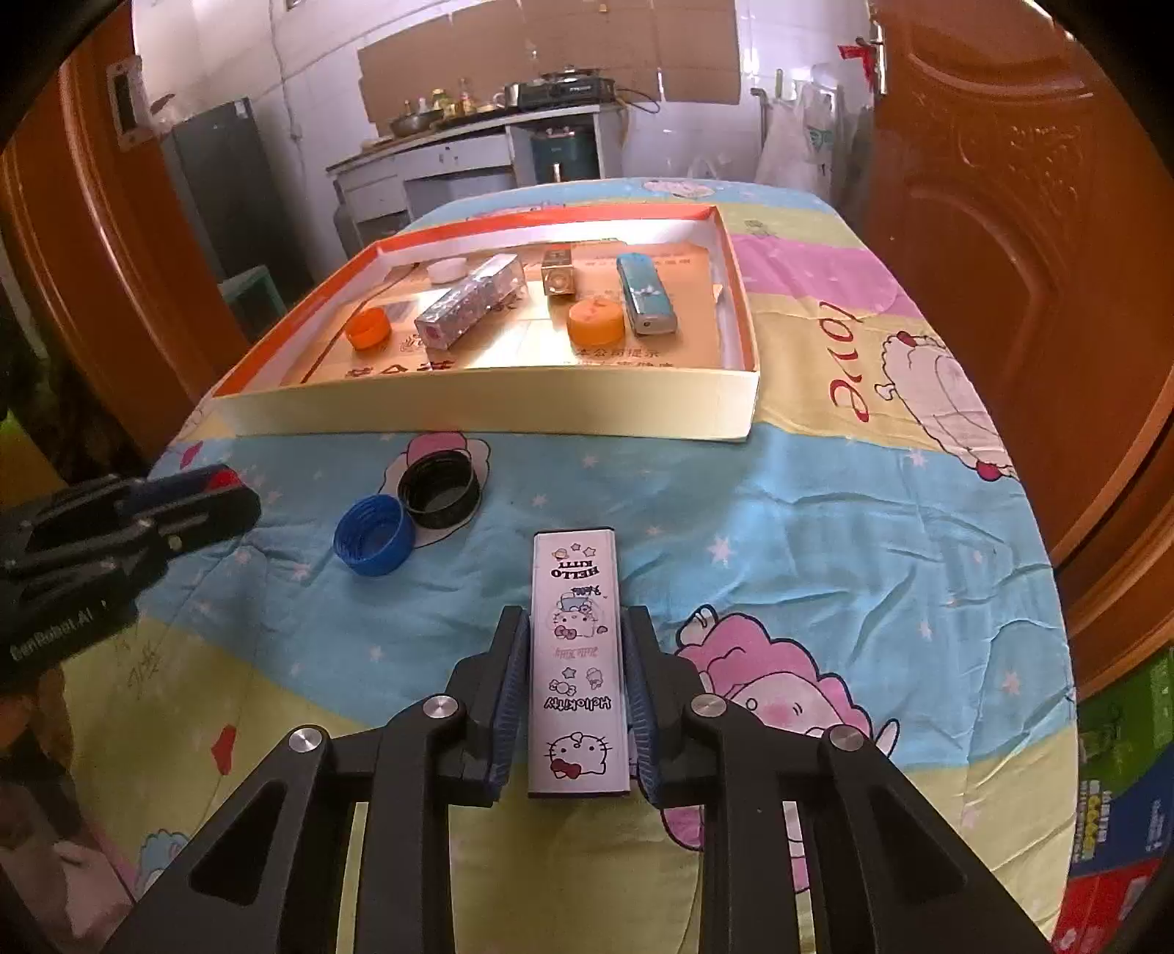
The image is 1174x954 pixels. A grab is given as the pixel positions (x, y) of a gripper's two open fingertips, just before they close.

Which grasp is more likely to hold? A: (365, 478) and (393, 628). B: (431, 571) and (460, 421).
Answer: A

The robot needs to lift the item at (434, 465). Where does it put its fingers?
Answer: [[387, 481], [440, 562]]

